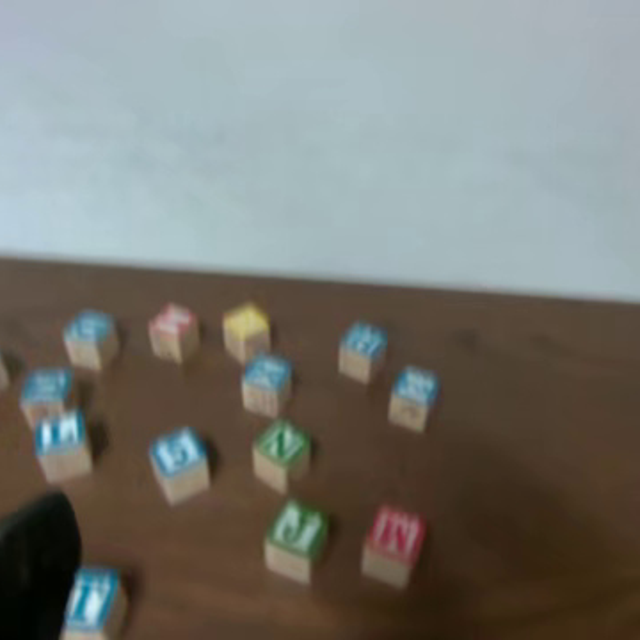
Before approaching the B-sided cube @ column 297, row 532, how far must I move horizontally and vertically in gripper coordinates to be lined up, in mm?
Left 35 millimeters and down 196 millimeters
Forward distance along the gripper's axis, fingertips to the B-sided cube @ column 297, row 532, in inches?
About 7.7 inches
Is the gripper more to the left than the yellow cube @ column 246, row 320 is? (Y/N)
N
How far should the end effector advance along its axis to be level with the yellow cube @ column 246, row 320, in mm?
About 384 millimeters
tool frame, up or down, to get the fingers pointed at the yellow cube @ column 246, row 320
Down
